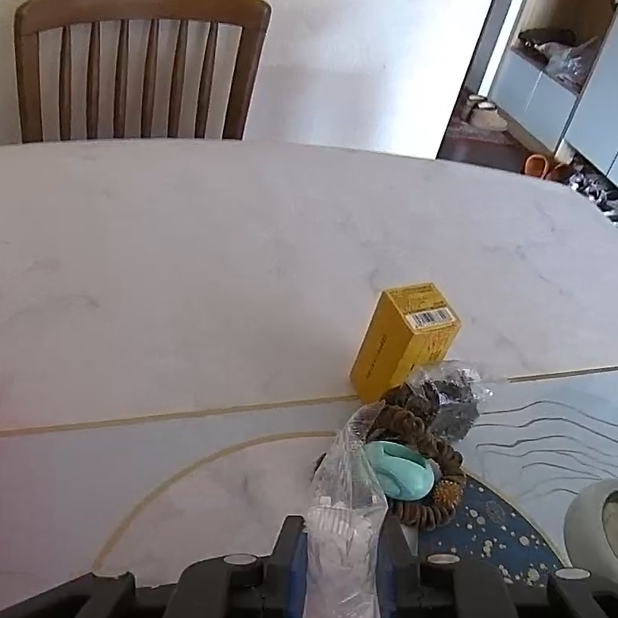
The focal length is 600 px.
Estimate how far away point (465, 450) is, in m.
0.329
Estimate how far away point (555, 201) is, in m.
0.582
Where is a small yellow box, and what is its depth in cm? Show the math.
Pixel: (414, 328)
Edges: (377, 305), (416, 368)
Apparent span = √((416 - 377)² + (368 - 305)²) = 74 px
Real span ≈ 3.6 cm
Distance from the camera = focal length × real span / apparent span = 600 × 3.6 / 74 = 29.2 cm
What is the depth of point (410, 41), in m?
1.132
